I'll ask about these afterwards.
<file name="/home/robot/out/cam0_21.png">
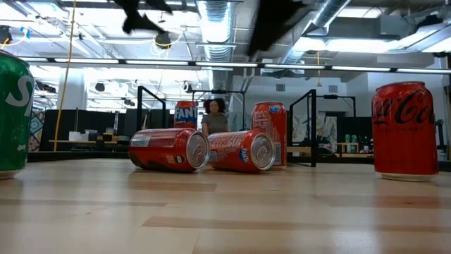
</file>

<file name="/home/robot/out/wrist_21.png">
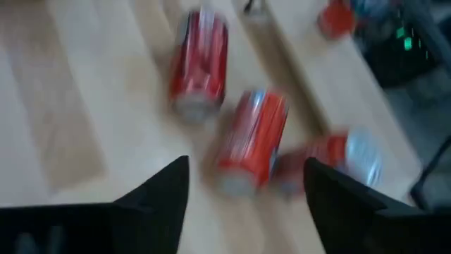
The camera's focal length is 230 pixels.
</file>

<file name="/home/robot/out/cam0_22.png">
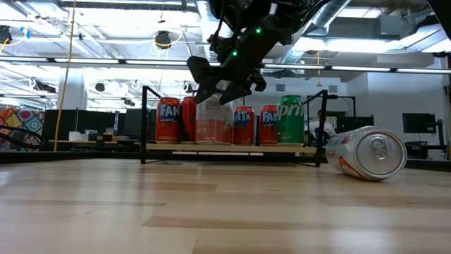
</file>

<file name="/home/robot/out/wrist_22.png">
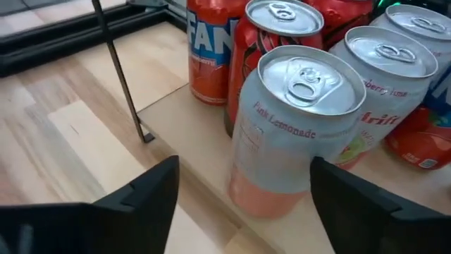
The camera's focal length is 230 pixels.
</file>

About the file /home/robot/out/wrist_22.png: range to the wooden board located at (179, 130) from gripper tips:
14.0 cm
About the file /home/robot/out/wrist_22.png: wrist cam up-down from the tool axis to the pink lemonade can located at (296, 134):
up 1.7 cm
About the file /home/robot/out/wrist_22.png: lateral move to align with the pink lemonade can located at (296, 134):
right 2.0 cm
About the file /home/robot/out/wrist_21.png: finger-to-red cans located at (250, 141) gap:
12.8 cm
